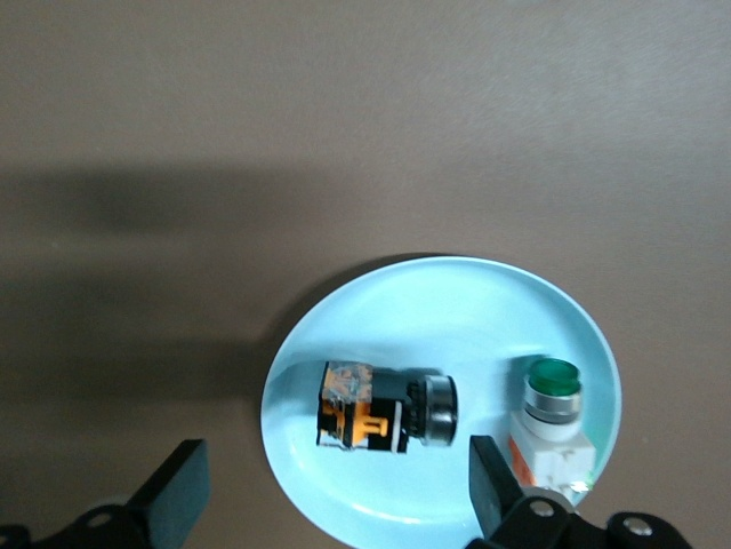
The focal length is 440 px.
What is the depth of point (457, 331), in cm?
22.9
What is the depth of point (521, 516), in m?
0.102
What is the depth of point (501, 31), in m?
0.188
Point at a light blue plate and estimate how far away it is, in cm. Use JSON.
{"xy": [473, 319], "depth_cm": 22.7}
